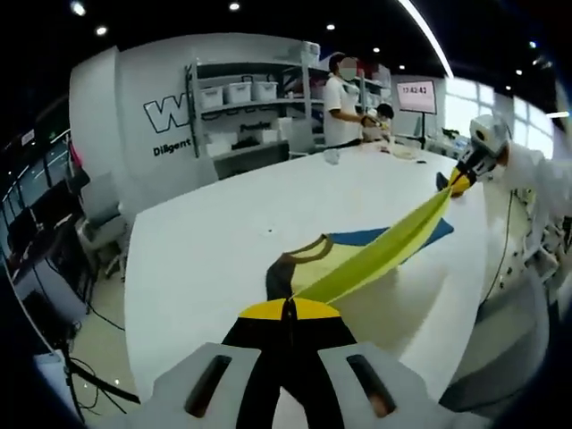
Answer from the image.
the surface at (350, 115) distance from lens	138 centimeters
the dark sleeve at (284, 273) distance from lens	40 centimeters
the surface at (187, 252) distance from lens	48 centimeters
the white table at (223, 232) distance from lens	56 centimeters
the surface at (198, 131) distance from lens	170 centimeters
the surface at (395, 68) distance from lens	346 centimeters
